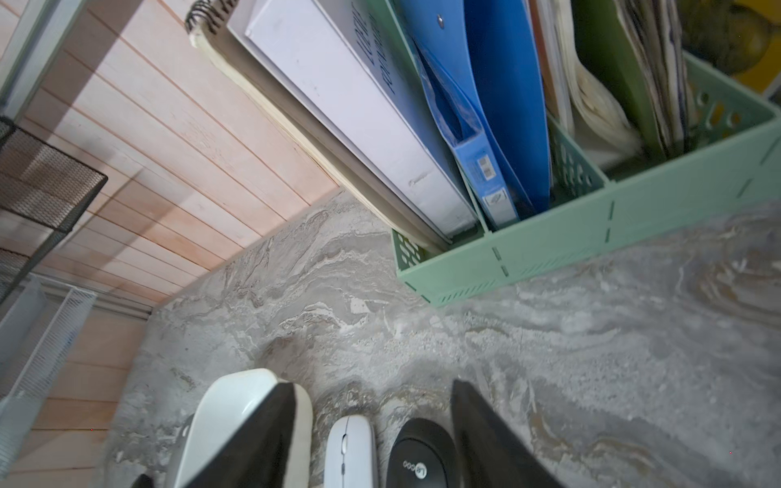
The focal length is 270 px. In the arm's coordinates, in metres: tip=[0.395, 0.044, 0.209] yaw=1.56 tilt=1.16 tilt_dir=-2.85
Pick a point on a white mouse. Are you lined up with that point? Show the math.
White mouse: at (351, 449)
Spot straight below the gripper: (506, 426)
Gap right in the image ~ -0.144 m
Gap up in the image ~ -0.018 m
Image right, in the arm's axes = (cos(yaw), sin(yaw)) = (cos(1.56), sin(1.56)) = (0.011, 1.000)
Image up, in the arm's axes = (-sin(yaw), cos(yaw)) = (-1.000, 0.011)
Move = gap right * image right + gap up * image up = -0.144 * (0.011, 1.000) + (-0.018) * (-1.000, 0.011) = (0.016, -0.144) m
New position = tip + move = (0.395, 0.044) + (0.016, -0.144) = (0.411, -0.100) m
Distance to move = sqrt(0.016**2 + (-0.144)**2) = 0.145 m
Lined up (within 0.02 m)? 0.145 >= 0.02, so no
